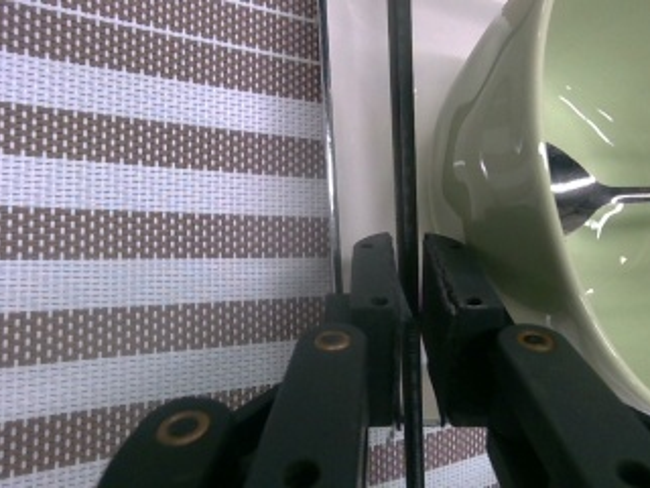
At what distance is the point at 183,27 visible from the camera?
116 mm

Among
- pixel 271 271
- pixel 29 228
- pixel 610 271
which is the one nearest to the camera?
pixel 29 228

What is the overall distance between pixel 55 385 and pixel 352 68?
0.11 metres

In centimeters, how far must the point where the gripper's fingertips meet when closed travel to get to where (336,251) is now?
2.3

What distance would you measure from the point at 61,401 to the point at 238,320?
0.04 meters

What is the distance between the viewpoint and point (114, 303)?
0.11m

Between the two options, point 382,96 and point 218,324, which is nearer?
point 218,324

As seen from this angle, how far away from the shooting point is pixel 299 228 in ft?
0.41

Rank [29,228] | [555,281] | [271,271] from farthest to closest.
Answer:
[271,271] > [29,228] > [555,281]

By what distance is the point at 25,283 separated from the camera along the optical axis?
3.95 inches

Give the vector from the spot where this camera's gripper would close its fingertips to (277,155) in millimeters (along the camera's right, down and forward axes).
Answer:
(-33, -32, 12)

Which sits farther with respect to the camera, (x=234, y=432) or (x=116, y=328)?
(x=116, y=328)

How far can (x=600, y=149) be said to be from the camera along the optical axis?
15.2 cm

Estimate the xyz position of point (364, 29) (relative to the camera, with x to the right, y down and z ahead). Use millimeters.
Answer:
(12, -66, 135)

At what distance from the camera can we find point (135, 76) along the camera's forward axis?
0.11 metres

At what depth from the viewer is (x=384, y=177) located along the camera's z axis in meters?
0.13

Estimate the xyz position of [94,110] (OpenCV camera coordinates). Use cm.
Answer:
(-5.3, -3.1, 10.7)

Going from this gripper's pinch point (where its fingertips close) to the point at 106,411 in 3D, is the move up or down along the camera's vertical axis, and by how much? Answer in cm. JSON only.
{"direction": "down", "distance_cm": 3.1}

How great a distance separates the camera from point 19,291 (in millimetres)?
100

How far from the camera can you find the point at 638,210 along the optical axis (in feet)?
0.50

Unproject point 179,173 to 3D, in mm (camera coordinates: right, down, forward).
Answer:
(-36, -18, 114)

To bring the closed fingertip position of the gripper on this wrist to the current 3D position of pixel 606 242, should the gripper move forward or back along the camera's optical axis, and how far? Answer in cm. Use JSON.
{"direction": "forward", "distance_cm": 4.0}

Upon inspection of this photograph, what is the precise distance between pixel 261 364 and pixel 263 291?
0.02 m

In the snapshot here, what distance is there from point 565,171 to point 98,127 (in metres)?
0.12

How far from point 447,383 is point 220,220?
0.07 metres

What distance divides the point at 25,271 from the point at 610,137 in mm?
180

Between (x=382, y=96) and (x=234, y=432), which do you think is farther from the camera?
(x=382, y=96)
